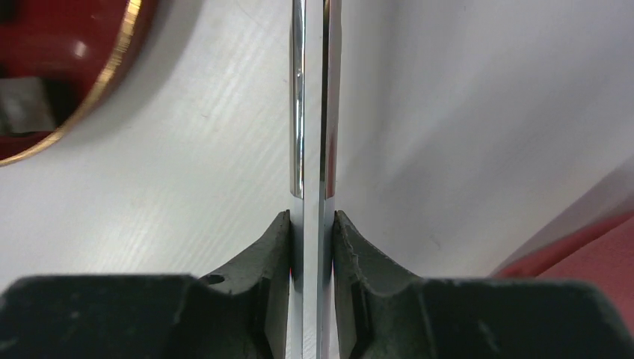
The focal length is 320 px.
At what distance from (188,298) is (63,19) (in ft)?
0.64

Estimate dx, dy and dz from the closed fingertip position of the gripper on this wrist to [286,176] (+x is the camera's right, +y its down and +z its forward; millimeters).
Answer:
(-14, -19, 25)

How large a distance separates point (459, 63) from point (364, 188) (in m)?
0.07

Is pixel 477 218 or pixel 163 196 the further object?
pixel 163 196

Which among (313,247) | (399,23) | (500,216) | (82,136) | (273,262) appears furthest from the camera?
(82,136)

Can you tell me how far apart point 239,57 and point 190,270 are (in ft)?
0.44

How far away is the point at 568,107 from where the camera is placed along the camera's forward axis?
142 millimetres

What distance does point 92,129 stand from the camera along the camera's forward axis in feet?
0.60

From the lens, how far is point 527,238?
0.16 meters

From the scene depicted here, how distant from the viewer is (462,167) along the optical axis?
0.16 metres

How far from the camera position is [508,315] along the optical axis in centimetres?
3.2

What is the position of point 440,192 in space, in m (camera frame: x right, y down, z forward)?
(0.064, 0.006, 0.164)

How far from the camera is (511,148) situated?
5.96 inches

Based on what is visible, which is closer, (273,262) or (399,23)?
(273,262)

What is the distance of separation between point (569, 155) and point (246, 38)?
16.1 cm

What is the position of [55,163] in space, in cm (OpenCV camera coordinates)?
(-15.9, -1.1, 19.6)

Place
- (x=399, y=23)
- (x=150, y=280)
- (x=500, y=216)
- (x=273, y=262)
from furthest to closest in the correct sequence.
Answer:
(x=500, y=216) → (x=399, y=23) → (x=273, y=262) → (x=150, y=280)

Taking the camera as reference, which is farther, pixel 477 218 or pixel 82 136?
pixel 82 136

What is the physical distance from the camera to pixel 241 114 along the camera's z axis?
167mm

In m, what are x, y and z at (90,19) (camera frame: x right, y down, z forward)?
(-0.112, -0.080, 0.160)

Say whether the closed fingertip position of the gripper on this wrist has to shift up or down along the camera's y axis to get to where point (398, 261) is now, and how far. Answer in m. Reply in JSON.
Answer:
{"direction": "down", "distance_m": 0.028}

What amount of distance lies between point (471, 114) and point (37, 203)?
26.4 cm

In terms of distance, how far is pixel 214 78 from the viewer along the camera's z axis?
163 millimetres

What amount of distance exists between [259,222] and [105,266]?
120 millimetres

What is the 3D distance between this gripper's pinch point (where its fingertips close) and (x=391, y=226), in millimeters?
49

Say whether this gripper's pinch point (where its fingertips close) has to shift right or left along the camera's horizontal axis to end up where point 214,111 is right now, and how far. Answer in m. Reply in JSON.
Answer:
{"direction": "left", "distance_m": 0.051}

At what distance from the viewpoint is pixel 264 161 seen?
174 millimetres
